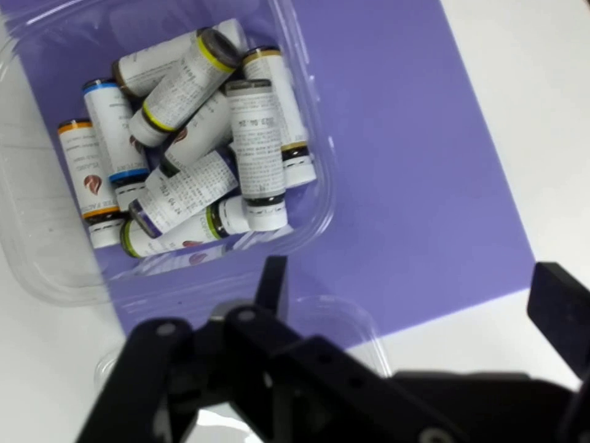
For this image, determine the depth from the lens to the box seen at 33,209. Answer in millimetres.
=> 307 millimetres.
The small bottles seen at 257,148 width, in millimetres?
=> 25 millimetres.
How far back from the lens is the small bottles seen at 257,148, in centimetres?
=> 24 centimetres.
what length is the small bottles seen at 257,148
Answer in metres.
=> 0.08 metres.
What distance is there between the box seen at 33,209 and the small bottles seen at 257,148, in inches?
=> 7 inches.
